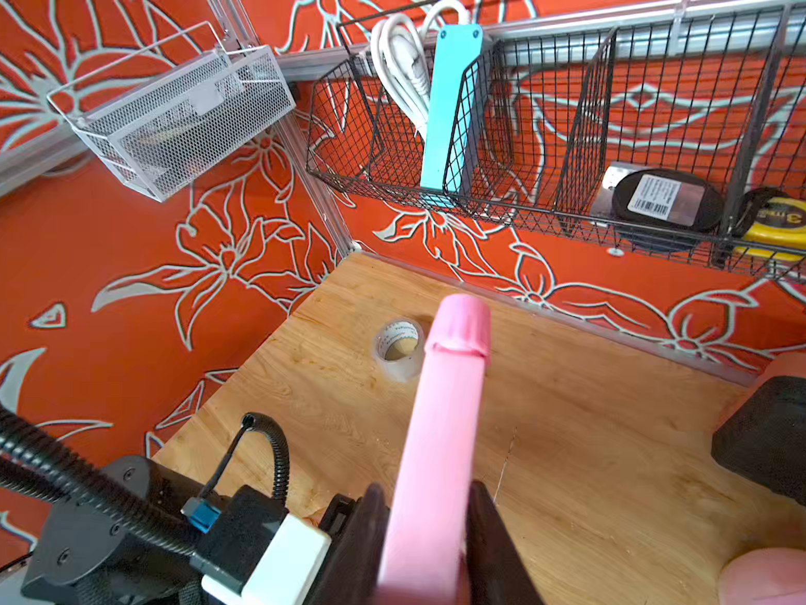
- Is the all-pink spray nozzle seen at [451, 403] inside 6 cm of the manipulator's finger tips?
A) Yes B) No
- A
